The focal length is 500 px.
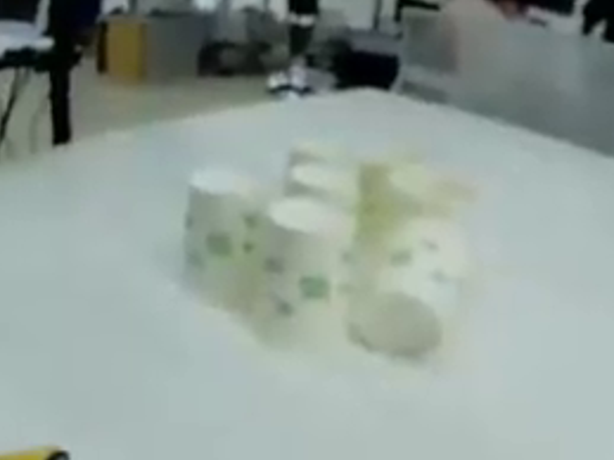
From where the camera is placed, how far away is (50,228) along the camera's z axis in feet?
1.42

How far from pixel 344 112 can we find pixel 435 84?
1.48 meters

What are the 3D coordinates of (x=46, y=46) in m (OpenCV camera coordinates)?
(-0.349, -0.243, 0.572)

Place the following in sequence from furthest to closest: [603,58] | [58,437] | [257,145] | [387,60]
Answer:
[387,60] > [603,58] > [257,145] > [58,437]

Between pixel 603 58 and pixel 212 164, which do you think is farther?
pixel 603 58

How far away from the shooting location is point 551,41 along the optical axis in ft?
3.30

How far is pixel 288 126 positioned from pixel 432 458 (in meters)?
0.68

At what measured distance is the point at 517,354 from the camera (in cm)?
32.5

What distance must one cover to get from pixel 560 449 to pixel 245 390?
187 mm

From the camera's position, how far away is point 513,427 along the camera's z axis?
0.26 metres

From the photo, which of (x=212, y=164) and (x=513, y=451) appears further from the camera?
(x=212, y=164)

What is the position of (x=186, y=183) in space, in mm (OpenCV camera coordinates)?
(-138, -53, 560)

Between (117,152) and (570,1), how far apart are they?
116.95 inches

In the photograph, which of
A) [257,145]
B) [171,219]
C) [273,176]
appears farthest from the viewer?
[257,145]

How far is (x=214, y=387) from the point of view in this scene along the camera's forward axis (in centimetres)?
27.7

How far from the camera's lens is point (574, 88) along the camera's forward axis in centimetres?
99.2

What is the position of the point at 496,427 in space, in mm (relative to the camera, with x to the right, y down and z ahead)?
(108, 115, 260)

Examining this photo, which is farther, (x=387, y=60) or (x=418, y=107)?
(x=387, y=60)

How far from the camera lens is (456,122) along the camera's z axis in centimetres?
105.0

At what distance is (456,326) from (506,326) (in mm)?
42

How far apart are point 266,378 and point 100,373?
0.10 meters

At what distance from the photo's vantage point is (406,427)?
26.0 centimetres

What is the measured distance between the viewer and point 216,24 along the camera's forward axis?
5.04 m
